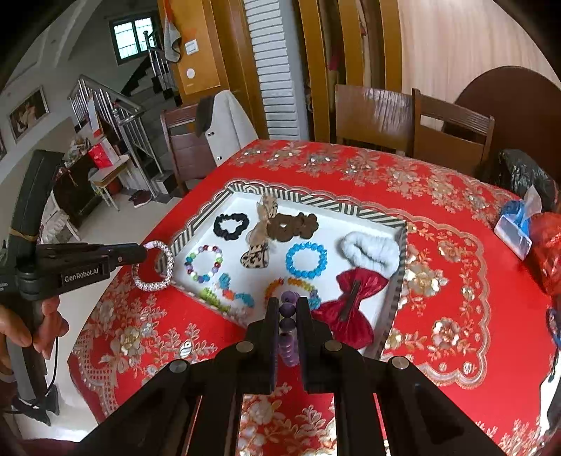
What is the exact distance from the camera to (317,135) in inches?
39.86

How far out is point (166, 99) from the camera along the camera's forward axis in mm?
2409

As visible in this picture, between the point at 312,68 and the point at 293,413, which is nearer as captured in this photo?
the point at 293,413

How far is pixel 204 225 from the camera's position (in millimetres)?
373

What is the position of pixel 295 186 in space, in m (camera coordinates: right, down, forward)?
(0.026, -0.130, 0.439)

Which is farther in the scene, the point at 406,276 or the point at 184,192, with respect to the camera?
the point at 184,192

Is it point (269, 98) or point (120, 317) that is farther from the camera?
point (269, 98)

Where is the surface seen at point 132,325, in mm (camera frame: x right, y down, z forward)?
(-241, 123, 271)

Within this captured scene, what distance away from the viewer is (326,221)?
0.355 metres

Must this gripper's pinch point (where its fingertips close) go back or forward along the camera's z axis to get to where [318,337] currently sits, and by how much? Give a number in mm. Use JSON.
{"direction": "back", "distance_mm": 43}

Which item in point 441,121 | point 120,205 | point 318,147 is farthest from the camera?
point 120,205

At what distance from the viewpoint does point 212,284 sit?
304 millimetres

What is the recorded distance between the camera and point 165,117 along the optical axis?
0.814 metres

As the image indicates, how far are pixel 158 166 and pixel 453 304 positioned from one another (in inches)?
97.15

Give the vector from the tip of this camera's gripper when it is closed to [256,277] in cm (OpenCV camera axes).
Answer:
(-3.8, 0.4, 17.3)

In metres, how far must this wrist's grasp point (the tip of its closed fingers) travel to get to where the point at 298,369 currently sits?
0.133

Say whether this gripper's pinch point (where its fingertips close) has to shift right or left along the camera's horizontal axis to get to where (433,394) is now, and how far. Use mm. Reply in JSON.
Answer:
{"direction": "right", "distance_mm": 49}

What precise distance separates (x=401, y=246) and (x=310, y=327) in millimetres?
243

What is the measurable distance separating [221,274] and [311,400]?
21.4 cm

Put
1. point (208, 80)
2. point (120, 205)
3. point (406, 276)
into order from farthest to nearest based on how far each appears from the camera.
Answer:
point (120, 205) > point (208, 80) > point (406, 276)

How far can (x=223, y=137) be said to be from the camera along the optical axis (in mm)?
831

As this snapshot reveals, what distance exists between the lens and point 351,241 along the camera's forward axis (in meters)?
0.272

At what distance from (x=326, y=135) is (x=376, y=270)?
0.959m

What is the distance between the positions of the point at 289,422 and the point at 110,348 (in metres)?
0.299

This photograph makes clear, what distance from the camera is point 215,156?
0.899 metres

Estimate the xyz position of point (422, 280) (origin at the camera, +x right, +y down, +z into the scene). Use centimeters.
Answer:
(20.0, 4.5, 26.3)

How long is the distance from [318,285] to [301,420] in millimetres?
173
